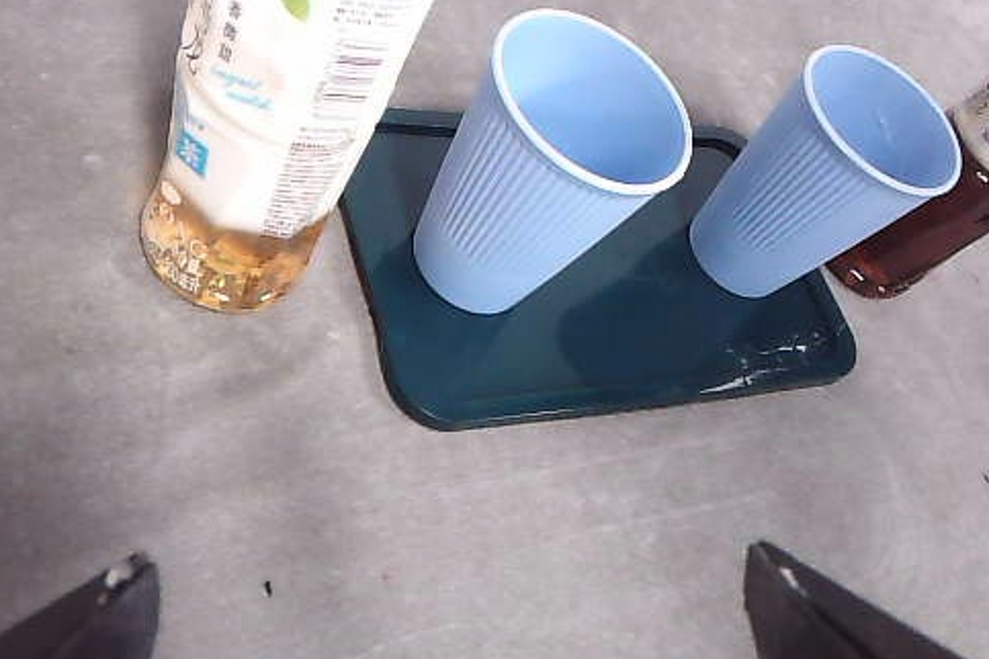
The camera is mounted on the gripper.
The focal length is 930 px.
Does the blue cup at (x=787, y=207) lie within pixel columns 0 to width / 2? no
Which half of the picture would contain the blue cup, left or right, after a flip that keeps the top and bottom edges where they are? left
